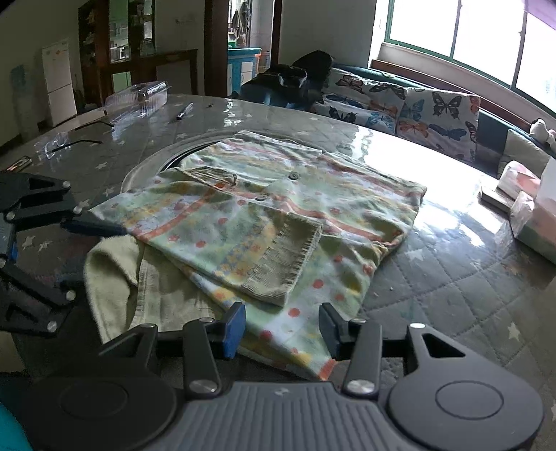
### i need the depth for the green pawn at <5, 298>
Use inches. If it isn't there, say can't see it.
can't see it

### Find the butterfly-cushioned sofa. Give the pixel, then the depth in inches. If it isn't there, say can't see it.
<426, 109>, 58.9 inches

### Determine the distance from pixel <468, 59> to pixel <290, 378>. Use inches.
approximately 117.6 inches

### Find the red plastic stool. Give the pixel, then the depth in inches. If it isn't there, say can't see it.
can't see it

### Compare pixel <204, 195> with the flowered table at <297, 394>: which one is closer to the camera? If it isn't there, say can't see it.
can't see it

